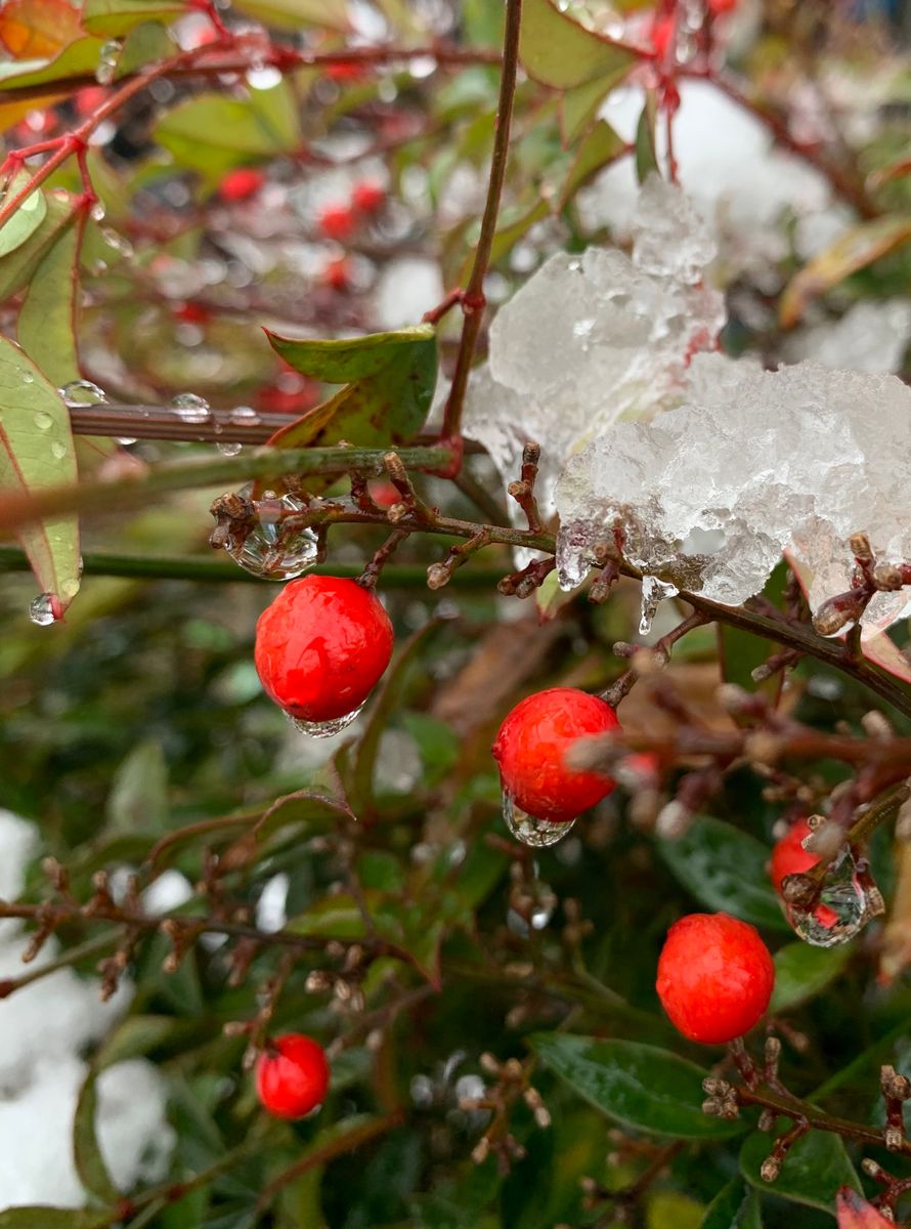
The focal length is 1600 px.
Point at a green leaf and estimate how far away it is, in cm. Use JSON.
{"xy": [634, 1084], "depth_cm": 10.8}
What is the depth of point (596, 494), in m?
0.098
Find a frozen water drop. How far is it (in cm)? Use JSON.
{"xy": [274, 541], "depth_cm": 9.3}
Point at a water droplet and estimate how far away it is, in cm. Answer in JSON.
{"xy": [834, 907], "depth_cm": 9.3}
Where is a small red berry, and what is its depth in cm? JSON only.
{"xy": [321, 646], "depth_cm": 9.0}
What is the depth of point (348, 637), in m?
0.090
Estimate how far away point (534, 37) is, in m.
0.109
